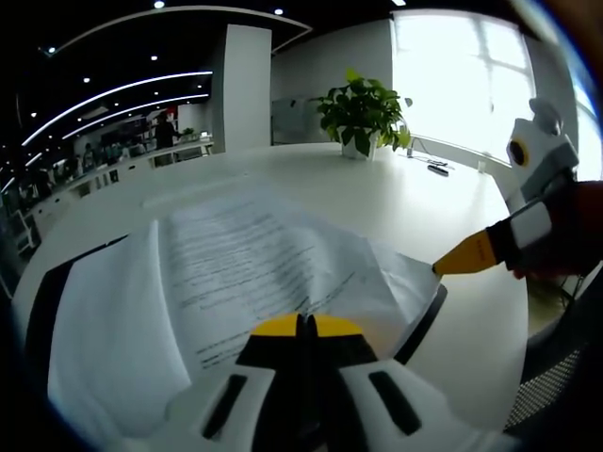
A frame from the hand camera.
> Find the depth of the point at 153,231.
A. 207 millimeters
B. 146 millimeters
A.
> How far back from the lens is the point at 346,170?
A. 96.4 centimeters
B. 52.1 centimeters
B.
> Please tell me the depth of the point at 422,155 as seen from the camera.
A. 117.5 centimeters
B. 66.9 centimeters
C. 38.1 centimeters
A.
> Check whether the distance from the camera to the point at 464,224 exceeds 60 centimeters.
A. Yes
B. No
B.
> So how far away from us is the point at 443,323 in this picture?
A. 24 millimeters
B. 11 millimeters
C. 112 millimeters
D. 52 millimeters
C.
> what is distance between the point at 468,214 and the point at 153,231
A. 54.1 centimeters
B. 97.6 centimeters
A.
